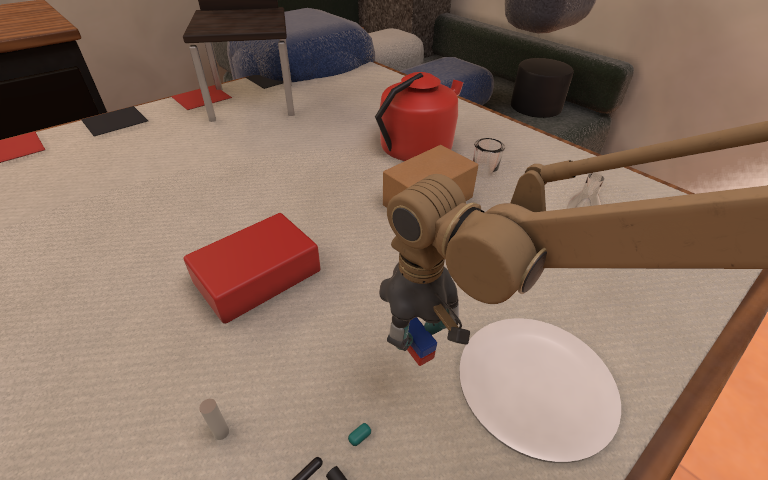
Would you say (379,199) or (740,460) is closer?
(379,199)

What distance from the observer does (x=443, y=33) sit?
2950mm

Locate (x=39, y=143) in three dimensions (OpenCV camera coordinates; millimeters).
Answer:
(-1120, -314, 1384)

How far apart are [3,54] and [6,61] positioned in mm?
28

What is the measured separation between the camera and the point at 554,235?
40.8cm

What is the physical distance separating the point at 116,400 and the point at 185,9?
10.513ft

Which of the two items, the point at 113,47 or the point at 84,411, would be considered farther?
the point at 113,47

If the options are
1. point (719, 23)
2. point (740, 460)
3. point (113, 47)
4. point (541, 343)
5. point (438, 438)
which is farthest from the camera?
point (113, 47)

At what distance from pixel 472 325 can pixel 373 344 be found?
0.206 meters

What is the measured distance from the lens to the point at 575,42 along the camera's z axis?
2.464m

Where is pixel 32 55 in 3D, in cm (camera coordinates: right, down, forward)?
(-155.3, -81.5, 188.2)

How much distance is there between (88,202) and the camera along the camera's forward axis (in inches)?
45.63

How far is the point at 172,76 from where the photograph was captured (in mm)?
3253

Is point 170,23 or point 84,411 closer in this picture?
point 84,411

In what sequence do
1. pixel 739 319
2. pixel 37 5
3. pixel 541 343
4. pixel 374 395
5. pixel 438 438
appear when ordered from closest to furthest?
pixel 438 438 < pixel 374 395 < pixel 541 343 < pixel 739 319 < pixel 37 5

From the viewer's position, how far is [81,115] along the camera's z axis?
2.053 metres

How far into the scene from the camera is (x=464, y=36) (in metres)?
2.832

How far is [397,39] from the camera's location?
250.6 centimetres

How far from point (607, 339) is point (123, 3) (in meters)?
3.433

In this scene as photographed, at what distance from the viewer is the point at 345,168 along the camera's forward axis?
4.287 feet

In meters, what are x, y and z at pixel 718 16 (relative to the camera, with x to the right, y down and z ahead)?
(1.527, -1.020, 1.944)

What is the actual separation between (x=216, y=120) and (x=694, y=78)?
2.251 metres

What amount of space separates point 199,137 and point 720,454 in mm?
2074
